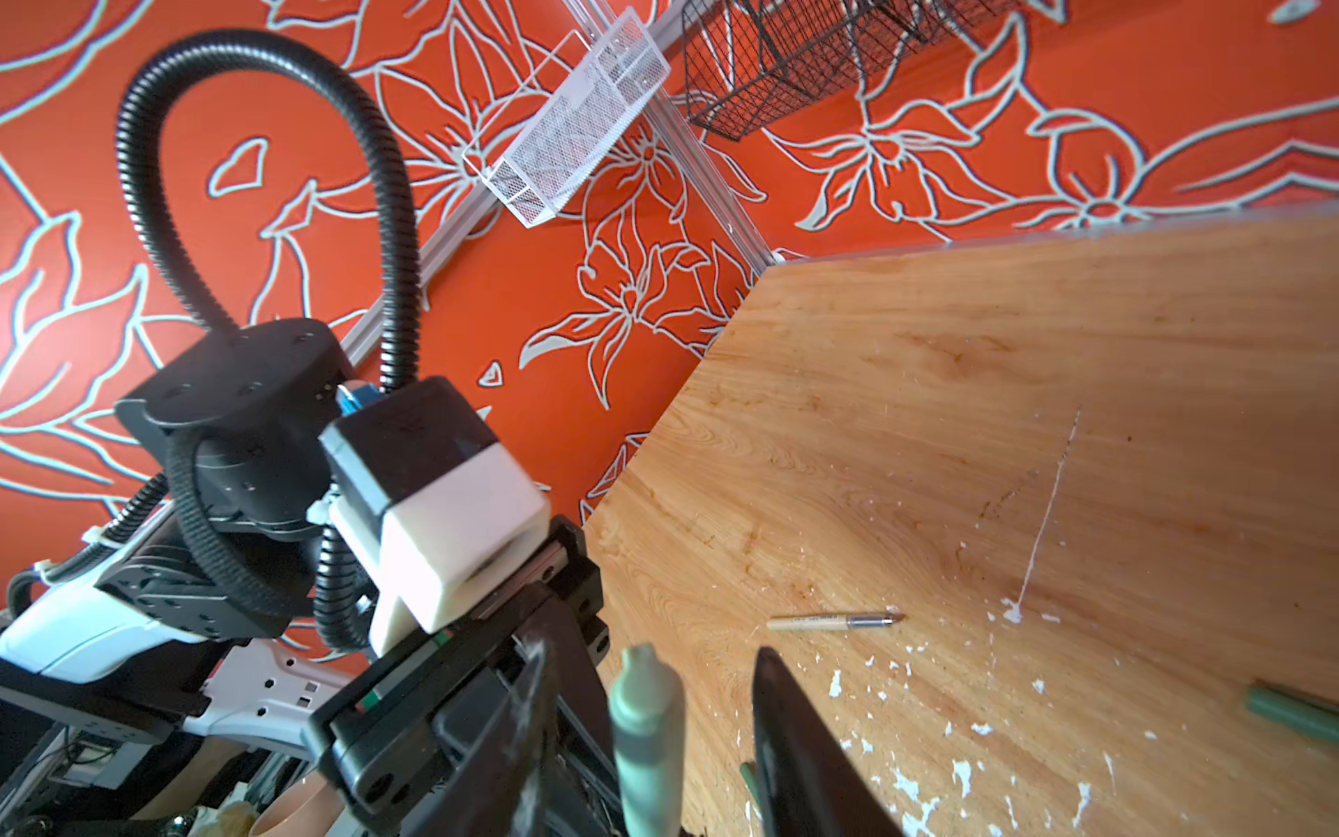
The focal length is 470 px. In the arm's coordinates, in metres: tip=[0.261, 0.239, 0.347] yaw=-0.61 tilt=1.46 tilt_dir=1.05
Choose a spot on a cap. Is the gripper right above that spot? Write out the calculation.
Cap: at (646, 717)
Where the gripper would land: below the picture
Offset right in the picture ≈ 0.006 m
Offset up in the picture ≈ -0.013 m (measured in the arm's xy plane; from this camera angle, the point appears above the landing spot)
Picture right, in the arm's axes = (cos(yaw), sin(yaw)) = (cos(-0.61), sin(-0.61)) = (0.820, -0.573)
Picture up, in the arm's axes = (-sin(yaw), cos(yaw)) = (0.573, 0.820)
Move = offset right × picture right + offset up × picture up = 0.006 × (0.820, -0.573) + (-0.013) × (0.573, 0.820) = (-0.003, -0.014) m
New position = tip + move = (0.261, 0.239) + (-0.003, -0.014) = (0.258, 0.225) m
Distance to move = √((-0.003)² + (-0.014)²) = 0.014 m
Lined up (within 0.02 m)? 0.014 < 0.02, so yes
